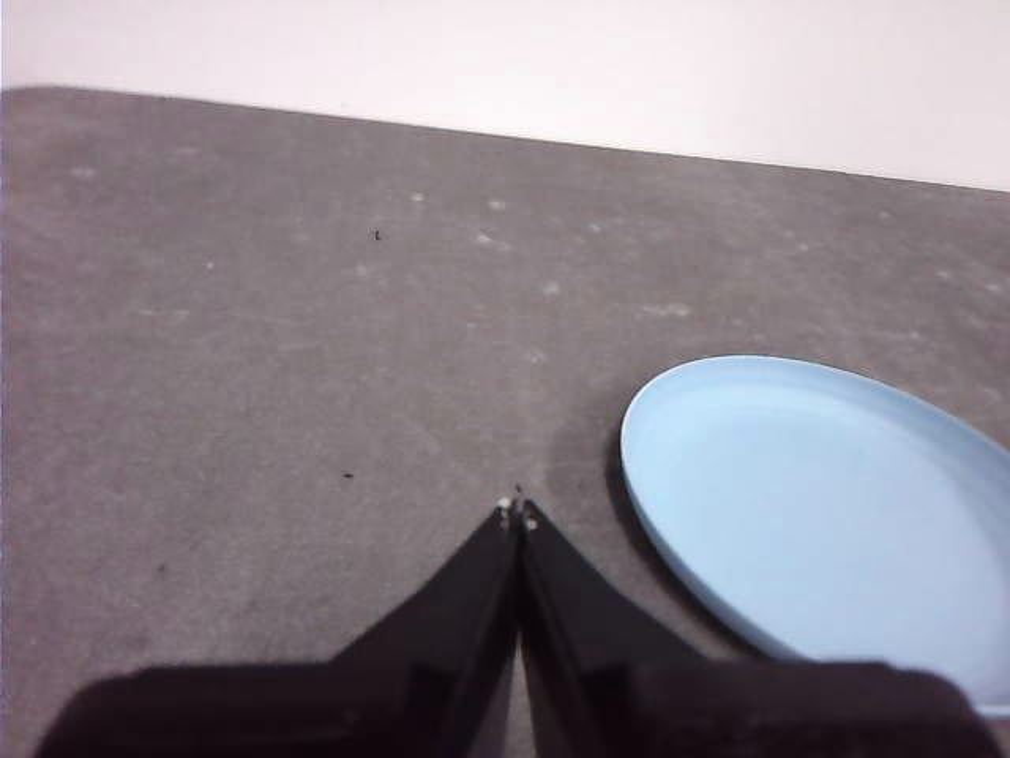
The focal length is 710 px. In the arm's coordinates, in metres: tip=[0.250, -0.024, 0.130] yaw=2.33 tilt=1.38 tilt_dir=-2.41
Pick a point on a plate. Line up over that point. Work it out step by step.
Plate: pixel (821, 514)
Where the gripper would land: below the image
Offset right in the image ≈ 0.153 m
Offset up in the image ≈ 0.143 m
Image right, in the arm's axes = (cos(yaw), sin(yaw)) = (cos(2.33), sin(2.33)) = (-0.688, 0.725)
Image up, in the arm's axes = (-sin(yaw), cos(yaw)) = (-0.725, -0.688)
Move = offset right × image right + offset up × image up = 0.153 × (-0.688, 0.725) + 0.143 × (-0.725, -0.688) = (-0.209, 0.013) m
Goal = tip + move = (0.250, -0.024) + (-0.209, 0.013) = (0.041, -0.011) m
Distance to move = √((-0.209)² + 0.013²) = 0.209 m
Lined up to begin with (within 0.02 m)? 0.209 ≥ 0.02, so no
